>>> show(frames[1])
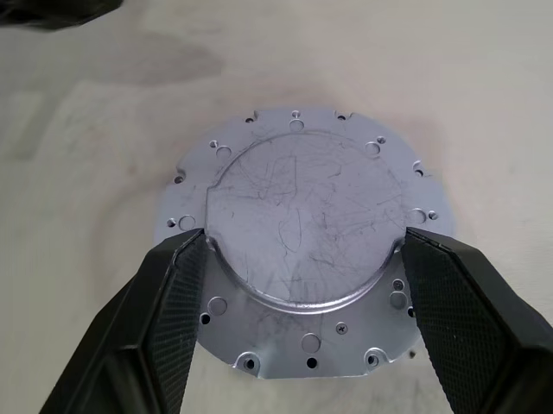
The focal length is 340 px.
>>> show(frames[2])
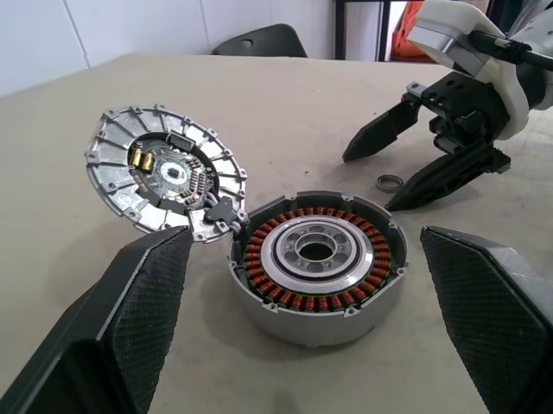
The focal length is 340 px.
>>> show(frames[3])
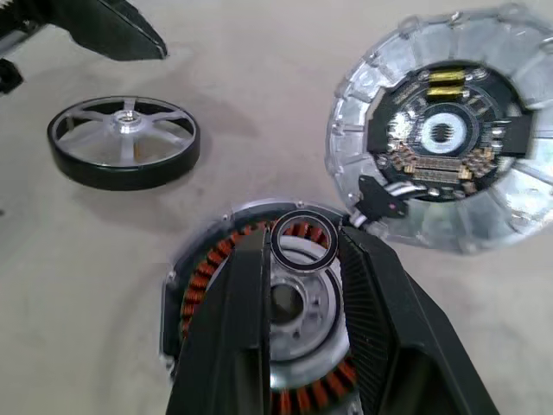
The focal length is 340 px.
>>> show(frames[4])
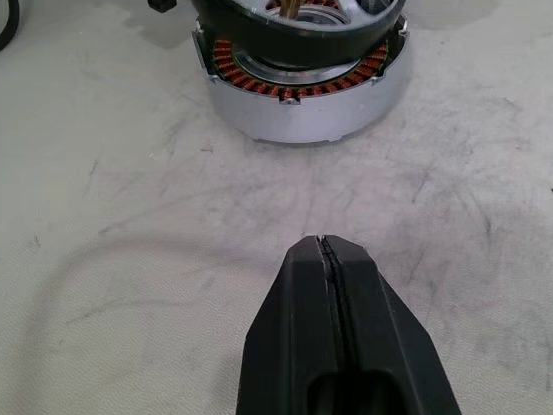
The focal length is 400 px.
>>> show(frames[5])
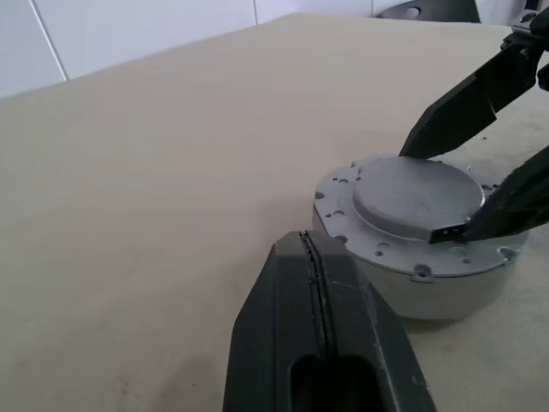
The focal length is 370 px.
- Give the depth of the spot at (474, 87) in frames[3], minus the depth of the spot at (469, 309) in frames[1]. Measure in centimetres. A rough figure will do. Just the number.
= 6
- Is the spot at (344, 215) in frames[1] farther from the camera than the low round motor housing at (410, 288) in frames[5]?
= no
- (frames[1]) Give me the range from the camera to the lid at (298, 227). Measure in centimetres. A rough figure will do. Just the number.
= 10
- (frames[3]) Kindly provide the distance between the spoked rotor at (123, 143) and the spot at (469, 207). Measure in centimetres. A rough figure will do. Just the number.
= 17
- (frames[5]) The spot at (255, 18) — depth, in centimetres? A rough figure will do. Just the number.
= 71
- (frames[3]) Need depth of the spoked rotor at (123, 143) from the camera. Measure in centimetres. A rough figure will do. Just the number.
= 19
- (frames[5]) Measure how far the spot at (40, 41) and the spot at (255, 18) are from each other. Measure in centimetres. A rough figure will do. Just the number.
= 39
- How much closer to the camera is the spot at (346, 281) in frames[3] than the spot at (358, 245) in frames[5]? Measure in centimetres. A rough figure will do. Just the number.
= 6
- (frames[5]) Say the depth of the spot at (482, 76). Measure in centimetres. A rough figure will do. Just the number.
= 18
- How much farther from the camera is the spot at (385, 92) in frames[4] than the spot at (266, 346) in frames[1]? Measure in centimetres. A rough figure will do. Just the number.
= 7
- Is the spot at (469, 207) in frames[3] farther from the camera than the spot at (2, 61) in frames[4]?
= no
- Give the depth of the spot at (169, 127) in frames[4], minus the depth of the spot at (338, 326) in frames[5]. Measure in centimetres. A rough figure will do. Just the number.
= 12
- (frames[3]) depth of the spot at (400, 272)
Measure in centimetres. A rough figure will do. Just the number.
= 7
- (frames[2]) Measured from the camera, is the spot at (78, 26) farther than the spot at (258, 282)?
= yes
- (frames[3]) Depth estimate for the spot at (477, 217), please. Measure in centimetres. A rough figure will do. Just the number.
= 12
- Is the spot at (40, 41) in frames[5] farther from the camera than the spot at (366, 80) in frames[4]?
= yes
